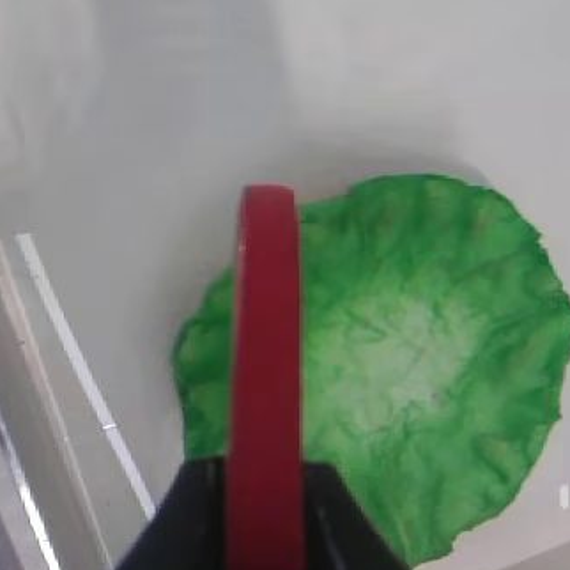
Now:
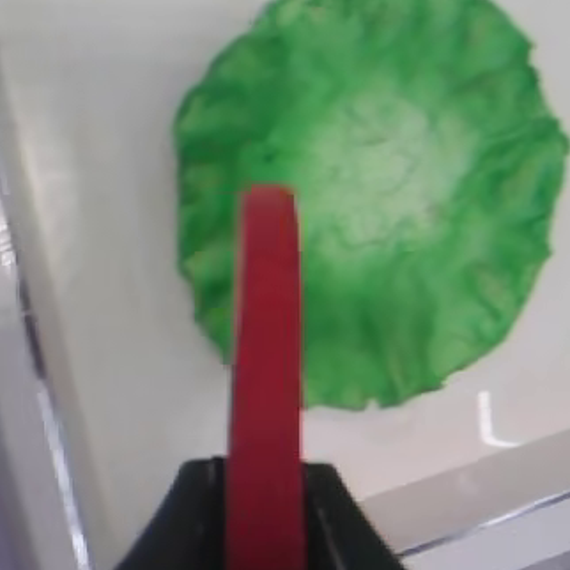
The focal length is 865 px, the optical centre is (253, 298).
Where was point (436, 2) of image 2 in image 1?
[436, 201]
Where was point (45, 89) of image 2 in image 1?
[44, 307]
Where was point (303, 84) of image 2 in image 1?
[301, 296]
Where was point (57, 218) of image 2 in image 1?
[66, 420]
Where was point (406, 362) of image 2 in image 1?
[414, 529]
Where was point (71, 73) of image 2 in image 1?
[69, 288]
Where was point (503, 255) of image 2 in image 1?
[511, 423]
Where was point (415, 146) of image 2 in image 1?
[418, 336]
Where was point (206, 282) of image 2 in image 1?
hidden
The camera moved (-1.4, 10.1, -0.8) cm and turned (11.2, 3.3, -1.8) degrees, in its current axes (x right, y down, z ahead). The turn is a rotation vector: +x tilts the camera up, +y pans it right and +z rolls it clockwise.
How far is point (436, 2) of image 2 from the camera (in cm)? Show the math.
Same point in image 1: (436, 201)
Lens distortion: small
Corrected for the turn = (436, 201) rotated by (-11.2, -3.3, 1.8) degrees = (384, 376)
Disparity in y = 376 - 2 = 374 px
Pixels from centre = 376 - 298 = 78 px
Depth = (focal length * move down - pixels from centre * move ahead) / disparity = (865 * 10.1 - 78 * (-0.8)) / 374 = (8736.5 - (-62.4)) / 374 = 8798.9 / 374 = 23.5 cm
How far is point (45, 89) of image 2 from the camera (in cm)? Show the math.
Same point in image 1: (44, 307)
Lens distortion: small
Corrected for the turn = (44, 307) rotated by (-11.2, -3.3, 1.8) degrees = (-18, 472)
Disparity in y = 472 - 89 = 383 px
Pixels from centre = 472 - 298 = 174 px
Depth = (focal length * move down - pixels from centre * move ahead) / disparity = (865 * 10.1 - 174 * (-0.8)) / 383 = (8736.5 - (-139.2)) / 383 = 8875.7 / 383 = 23.2 cm
